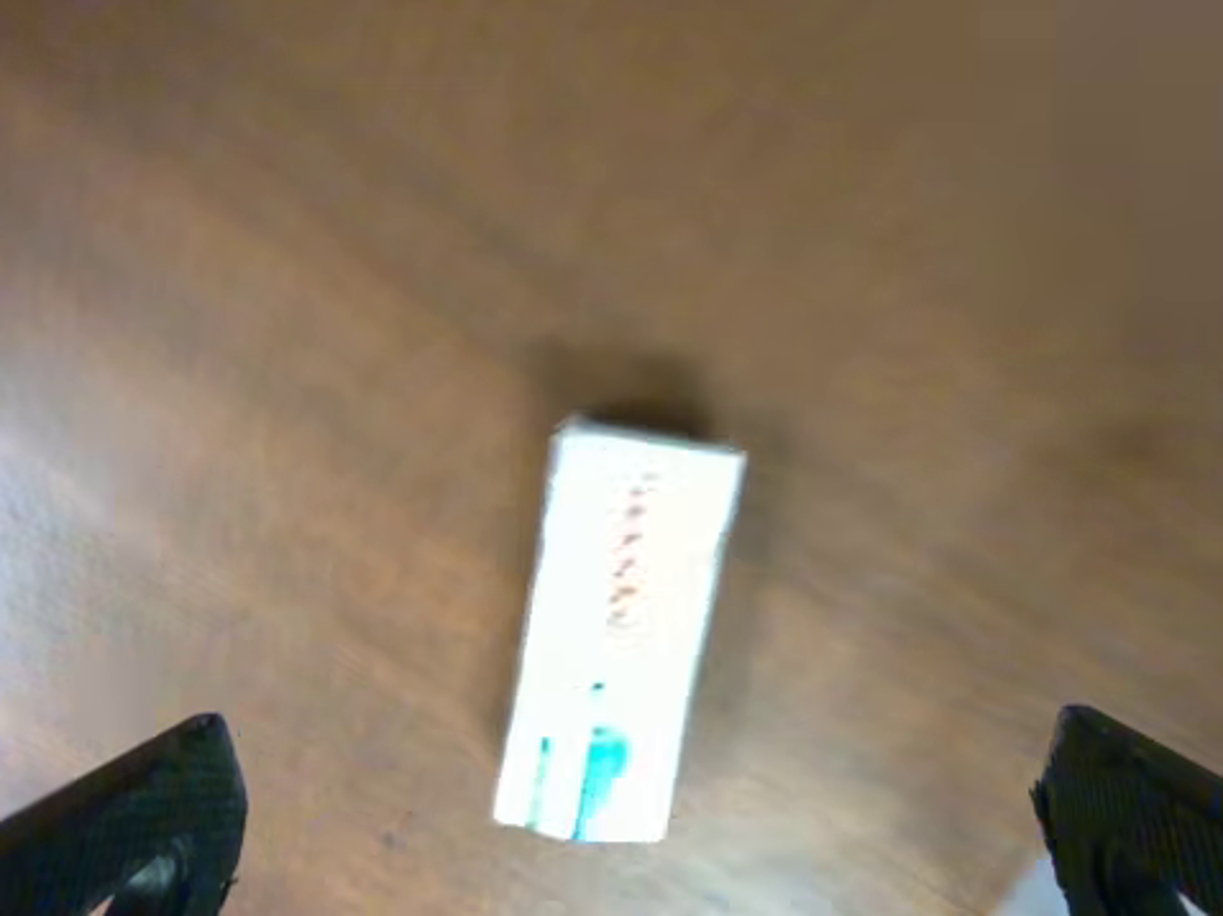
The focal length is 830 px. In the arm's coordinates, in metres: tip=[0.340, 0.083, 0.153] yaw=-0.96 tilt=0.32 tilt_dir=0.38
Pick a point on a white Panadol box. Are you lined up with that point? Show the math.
White Panadol box: at (643, 487)
Where the gripper would land: (609, 513)
Error right in the image ≈ 0.009 m
Error up in the image ≈ 0.007 m
Image right, in the arm's axes = (cos(yaw), sin(yaw)) = (cos(-0.96), sin(-0.96)) = (0.574, -0.819)
Image up, in the arm's axes = (-sin(yaw), cos(yaw)) = (0.819, 0.574)
Move = error right × image right + error up × image up = 0.009 × (0.574, -0.819) + 0.007 × (0.819, 0.574) = (0.011, -0.003) m
New position = tip + move = (0.340, 0.083) + (0.011, -0.003) = (0.351, 0.080) m
Length of the move = √(0.011² + (-0.003)²) = 0.011 m
Lined up (within 0.02 m)? 0.011 < 0.02, so yes
